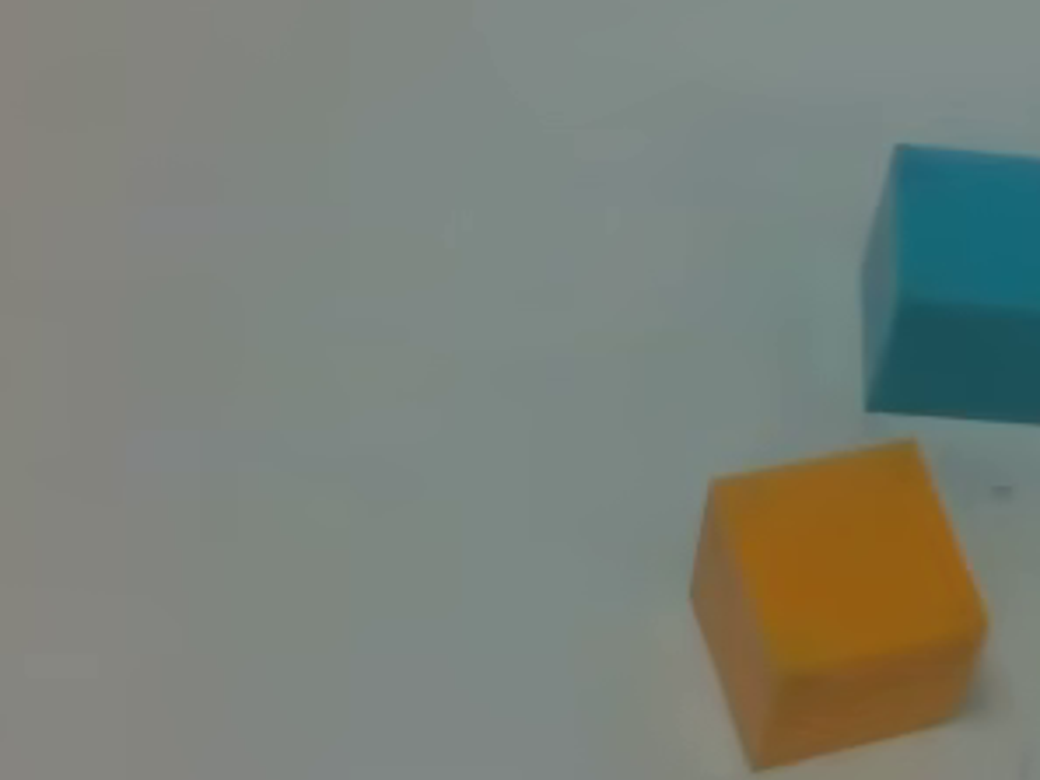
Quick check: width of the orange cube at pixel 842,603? 5.1 cm
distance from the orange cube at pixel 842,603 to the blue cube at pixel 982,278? 8.2 cm
